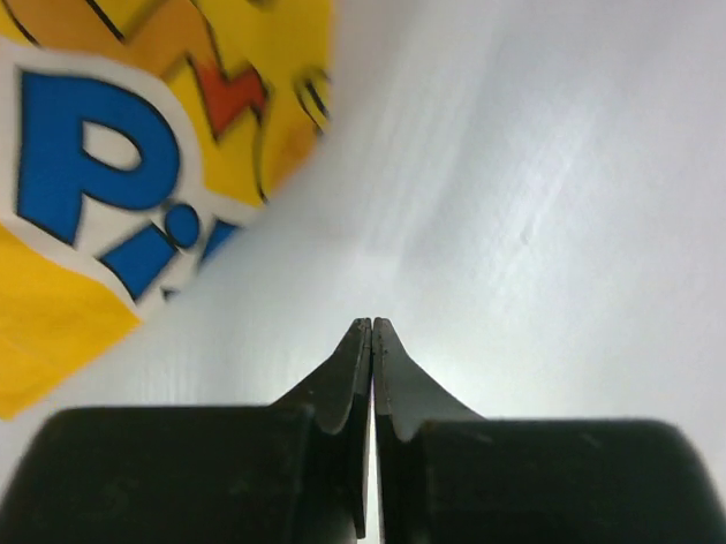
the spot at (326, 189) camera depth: 16 cm.
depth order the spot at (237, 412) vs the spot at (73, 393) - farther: The spot at (73, 393).
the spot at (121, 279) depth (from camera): 18 cm.
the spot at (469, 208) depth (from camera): 16 cm.
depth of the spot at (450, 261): 17 cm.
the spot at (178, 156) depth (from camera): 16 cm.
